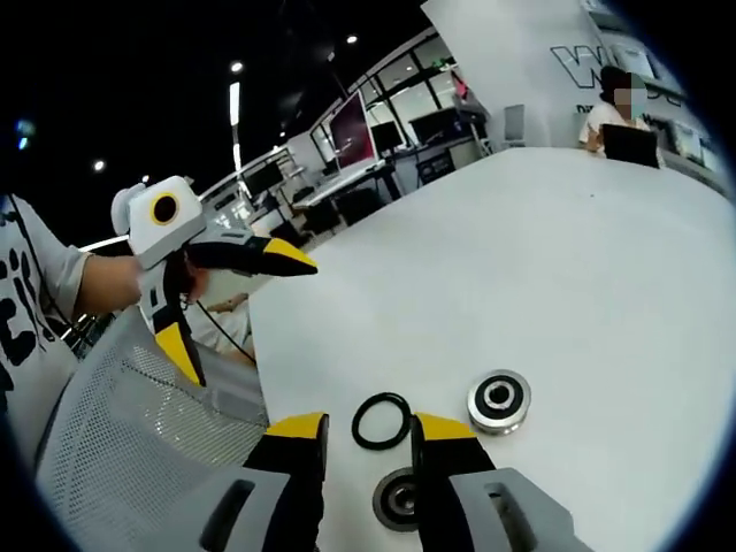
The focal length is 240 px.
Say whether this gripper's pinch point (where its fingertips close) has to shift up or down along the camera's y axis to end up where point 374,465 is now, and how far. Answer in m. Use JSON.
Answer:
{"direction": "down", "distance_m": 0.056}

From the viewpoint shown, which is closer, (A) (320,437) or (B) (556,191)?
(A) (320,437)

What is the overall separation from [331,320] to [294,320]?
7.0 centimetres

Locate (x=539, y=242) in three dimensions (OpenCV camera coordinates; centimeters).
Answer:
(21.6, -6.5, 25.1)

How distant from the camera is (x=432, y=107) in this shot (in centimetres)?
272.9

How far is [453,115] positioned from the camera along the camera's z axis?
222.1cm

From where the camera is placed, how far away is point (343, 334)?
267 mm

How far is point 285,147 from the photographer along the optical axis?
4225 millimetres

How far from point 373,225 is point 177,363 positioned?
0.488m

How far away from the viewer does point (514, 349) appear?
16.4cm

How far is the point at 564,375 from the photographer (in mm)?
125

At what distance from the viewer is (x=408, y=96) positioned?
9.324 ft

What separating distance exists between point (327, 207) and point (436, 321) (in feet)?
10.250

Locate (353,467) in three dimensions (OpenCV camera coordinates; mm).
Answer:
(-12, 123, 140)

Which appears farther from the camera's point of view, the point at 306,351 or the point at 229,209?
the point at 229,209

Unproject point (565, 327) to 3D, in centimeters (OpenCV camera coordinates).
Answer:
(16.1, 2.8, 15.3)

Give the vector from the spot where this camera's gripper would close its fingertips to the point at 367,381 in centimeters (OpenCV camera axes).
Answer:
(-0.7, 1.5, 7.6)

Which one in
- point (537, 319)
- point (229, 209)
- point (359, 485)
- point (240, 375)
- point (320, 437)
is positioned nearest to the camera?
point (320, 437)

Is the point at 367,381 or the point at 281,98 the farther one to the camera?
the point at 281,98

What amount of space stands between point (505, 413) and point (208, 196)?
17.835ft

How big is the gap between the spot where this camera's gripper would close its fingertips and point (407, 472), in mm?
47

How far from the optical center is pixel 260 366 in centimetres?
28.0

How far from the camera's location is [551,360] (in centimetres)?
13.9

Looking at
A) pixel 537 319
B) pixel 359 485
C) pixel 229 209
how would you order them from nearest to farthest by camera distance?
pixel 359 485
pixel 537 319
pixel 229 209

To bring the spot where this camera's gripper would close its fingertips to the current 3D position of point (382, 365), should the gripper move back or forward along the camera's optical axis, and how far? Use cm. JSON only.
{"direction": "forward", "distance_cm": 8.5}

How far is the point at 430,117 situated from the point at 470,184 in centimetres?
283.0

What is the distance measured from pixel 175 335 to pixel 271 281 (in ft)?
1.387
